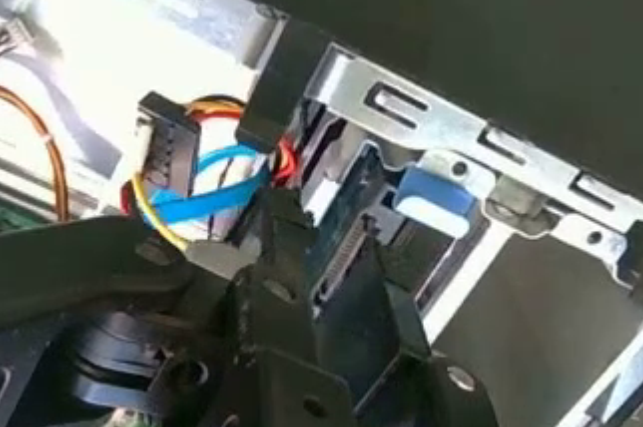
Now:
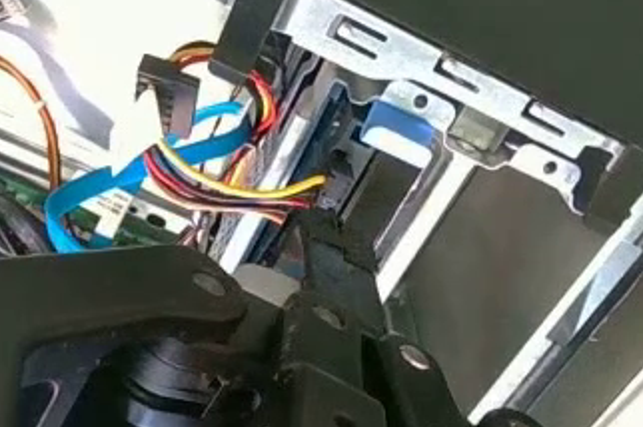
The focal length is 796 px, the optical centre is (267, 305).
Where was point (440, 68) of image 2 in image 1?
[483, 139]
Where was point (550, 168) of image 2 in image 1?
[594, 238]
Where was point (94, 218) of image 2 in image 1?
hidden
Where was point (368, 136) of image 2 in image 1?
[402, 205]
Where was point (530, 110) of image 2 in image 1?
[578, 183]
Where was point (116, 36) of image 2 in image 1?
[126, 71]
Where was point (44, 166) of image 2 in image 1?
[51, 199]
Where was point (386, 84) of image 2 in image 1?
[423, 152]
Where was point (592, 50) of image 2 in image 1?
out of view
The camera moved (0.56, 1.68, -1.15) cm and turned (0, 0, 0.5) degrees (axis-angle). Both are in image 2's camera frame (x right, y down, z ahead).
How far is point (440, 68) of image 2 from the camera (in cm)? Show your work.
Match in image 1: (483, 139)
Lens distortion: small
With the camera's turn undone = (483, 139) rotated by (0, 0, -0.5) degrees = (482, 137)
Shift in y = 137 − 68 = 69 px
Pixels from centre = 137 − 305 = -168 px
Depth = (focal length × move down − pixels from centre × move ahead) ÷ shift = (796 × 1.68 − (-168) × (-1.15)) ÷ 69 = (1337.28 − 193.2) ÷ 69 = 1144.08 ÷ 69 = 16.6 cm
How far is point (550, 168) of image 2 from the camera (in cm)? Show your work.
Match in image 1: (594, 238)
Lens distortion: small
With the camera's turn undone = (594, 238) rotated by (0, 0, -0.5) degrees = (593, 235)
Shift in y = 235 − 168 = 67 px
Pixels from centre = 235 − 305 = -70 px
Depth = (focal length × move down − pixels from centre × move ahead) ÷ shift = (796 × 1.68 − (-70) × (-1.15)) ÷ 67 = (1337.28 − 80.5) ÷ 67 = 1256.78 ÷ 67 = 18.8 cm
